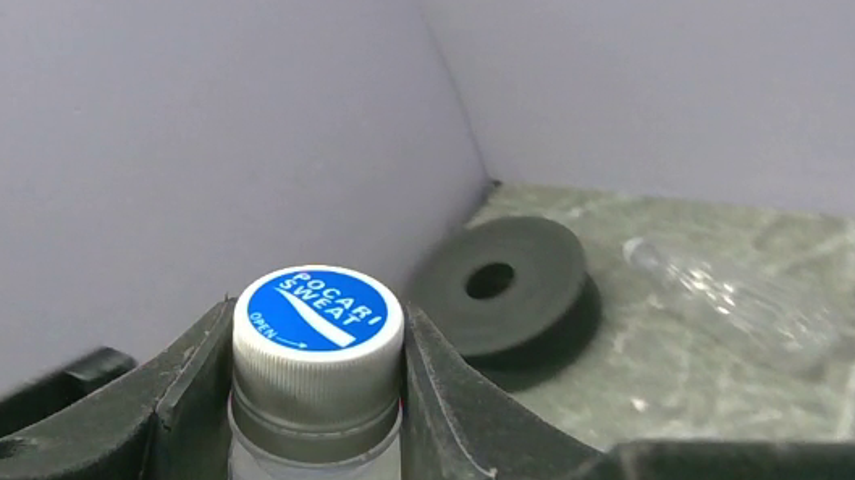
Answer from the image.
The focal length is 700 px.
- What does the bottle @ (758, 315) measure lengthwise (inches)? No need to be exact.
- I'd say 7 inches.
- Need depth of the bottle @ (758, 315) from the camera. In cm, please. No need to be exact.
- I'd say 63 centimeters.
